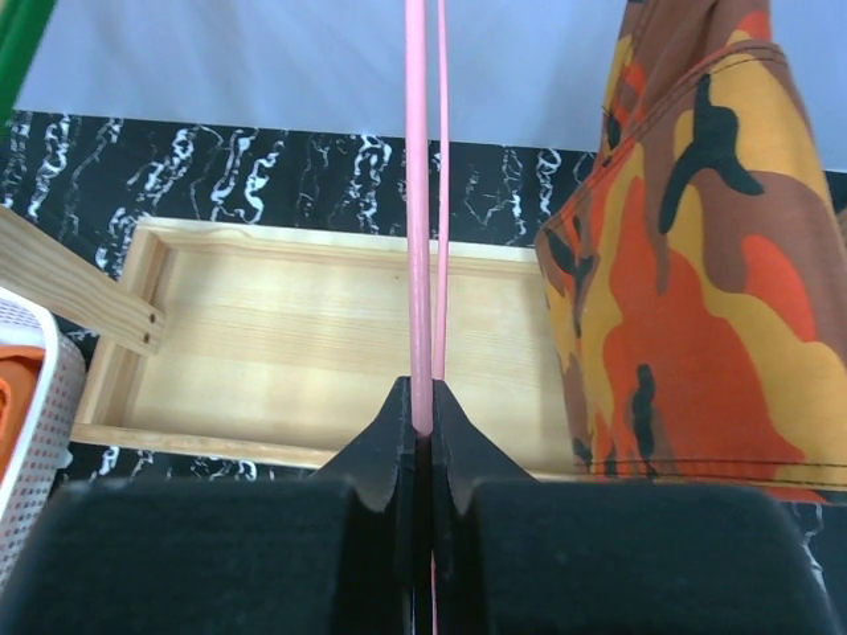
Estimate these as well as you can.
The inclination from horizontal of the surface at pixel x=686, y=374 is 84 deg.
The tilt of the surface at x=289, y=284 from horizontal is 1 deg.
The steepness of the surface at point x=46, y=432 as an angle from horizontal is 73 deg.
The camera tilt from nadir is 19 deg.
